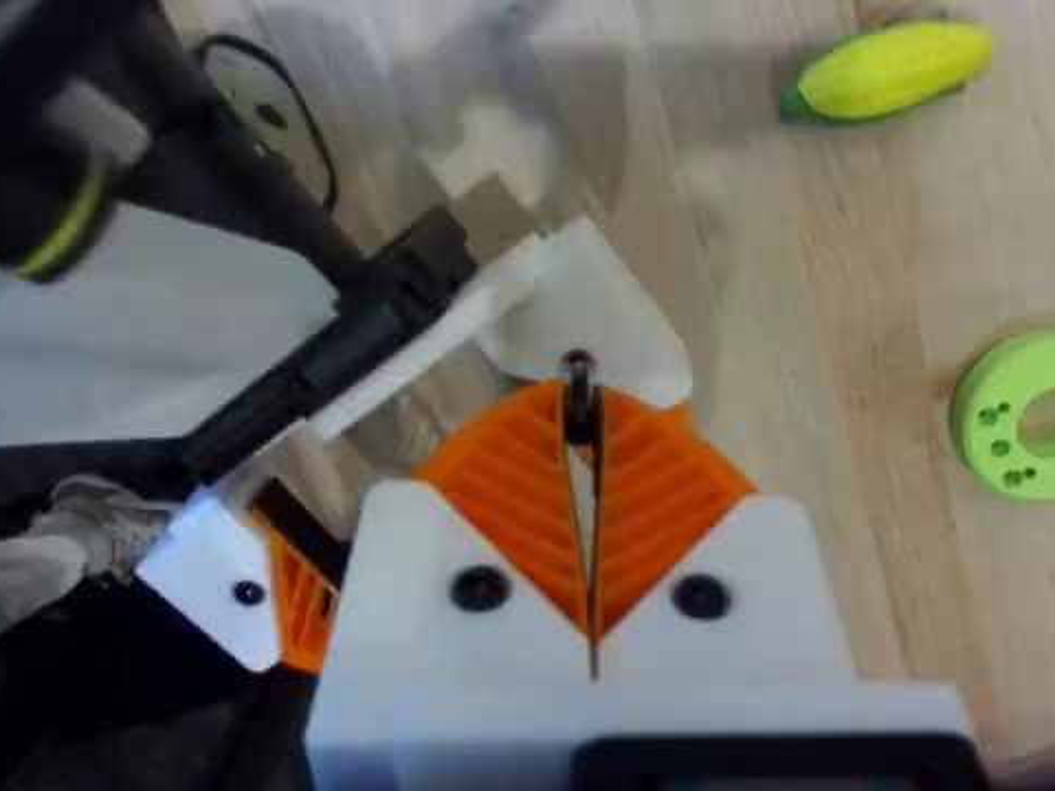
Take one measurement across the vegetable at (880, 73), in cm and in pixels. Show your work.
Physical size ~ 9.0 cm
Opposite edges: (779, 107), (990, 37)
Size in pixels = sqrt((990 - 779)**2 + (107 - 37)**2) = 222 px
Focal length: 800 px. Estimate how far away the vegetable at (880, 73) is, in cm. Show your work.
Distance from the camera = focal length * physical size / size in pixels = 800 * 9.0 / 222 = 32.4 cm
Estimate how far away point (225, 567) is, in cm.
24.7
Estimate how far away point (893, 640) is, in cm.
46.6
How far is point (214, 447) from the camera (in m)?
0.215
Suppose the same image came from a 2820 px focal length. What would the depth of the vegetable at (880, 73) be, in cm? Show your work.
Distance from the camera = focal length * physical size / size in pixels = 2820 * 9.0 / 222 = 114.3 cm
